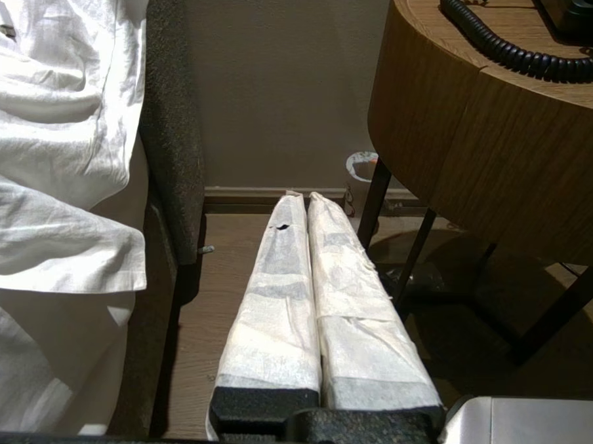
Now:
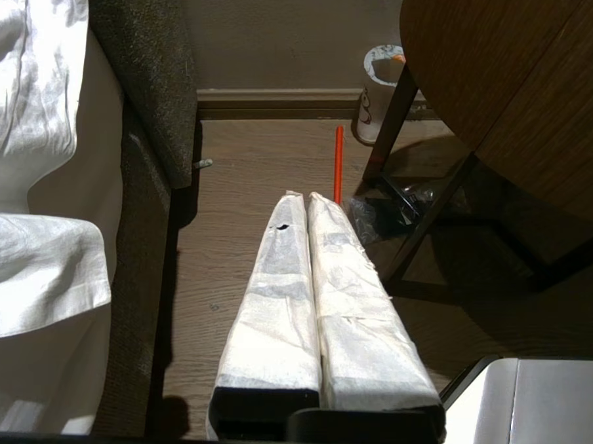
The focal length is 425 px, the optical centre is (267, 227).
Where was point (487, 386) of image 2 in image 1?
[466, 419]
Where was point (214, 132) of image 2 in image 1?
[216, 224]
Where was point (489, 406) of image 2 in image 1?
[468, 434]
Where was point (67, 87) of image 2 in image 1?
[125, 143]
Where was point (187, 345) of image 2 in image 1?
[183, 415]
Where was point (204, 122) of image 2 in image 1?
[208, 215]
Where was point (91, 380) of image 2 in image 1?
[107, 393]
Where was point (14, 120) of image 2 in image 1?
[93, 153]
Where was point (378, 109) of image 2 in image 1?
[359, 204]
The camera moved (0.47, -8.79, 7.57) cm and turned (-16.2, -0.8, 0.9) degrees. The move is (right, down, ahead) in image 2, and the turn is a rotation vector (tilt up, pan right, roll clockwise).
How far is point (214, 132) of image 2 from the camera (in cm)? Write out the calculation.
Match in image 1: (216, 224)
Lens distortion: small
Without the rotation = (216, 224) rotated by (16.2, 0.8, -0.9) degrees = (219, 101)
Disparity in y = 101 - 132 = -31 px
Pixels from centre = 101 - 227 = -126 px
Depth = (focal length * move down - pixels from centre * move ahead) / disparity = (425 * (-8.79) - (-126) * 7.57) / (-31) = (-3735.75 - (-953.82)) / (-31) = -2781.93 / (-31) = 89.7 cm
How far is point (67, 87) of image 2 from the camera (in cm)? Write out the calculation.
Match in image 1: (125, 143)
Lens distortion: small
Without the rotation = (125, 143) rotated by (16.2, 0.8, -0.9) degrees = (115, 10)
Disparity in y = 10 - 87 = -77 px
Pixels from centre = 10 - 227 = -217 px
Depth = (focal length * move down - pixels from centre * move ahead) / disparity = (425 * (-8.79) - (-217) * 7.57) / (-77) = (-3735.75 - (-1642.69)) / (-77) = -2093.06 / (-77) = 27.2 cm
